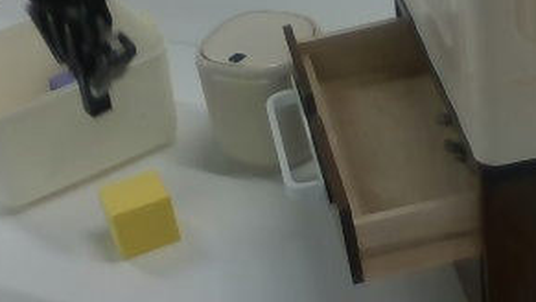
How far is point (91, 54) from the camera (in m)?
0.937
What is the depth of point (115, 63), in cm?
90.6
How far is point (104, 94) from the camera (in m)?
0.968
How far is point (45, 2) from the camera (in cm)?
88.1
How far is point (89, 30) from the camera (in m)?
0.898
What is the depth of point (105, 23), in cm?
90.3
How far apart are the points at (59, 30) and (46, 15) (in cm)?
1.6
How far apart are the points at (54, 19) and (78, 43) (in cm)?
2.9
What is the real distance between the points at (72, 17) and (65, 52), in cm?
4.5
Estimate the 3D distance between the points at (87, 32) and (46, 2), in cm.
4.1
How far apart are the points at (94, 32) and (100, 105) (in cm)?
9.3
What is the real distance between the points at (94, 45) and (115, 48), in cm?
3.0
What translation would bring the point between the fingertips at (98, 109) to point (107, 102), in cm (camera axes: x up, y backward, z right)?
0.6, 1.5, 1.1
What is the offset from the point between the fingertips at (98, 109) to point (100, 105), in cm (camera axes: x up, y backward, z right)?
0.3, 2.0, 0.5
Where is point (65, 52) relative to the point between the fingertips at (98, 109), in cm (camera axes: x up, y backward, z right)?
4.7, 4.6, -1.9
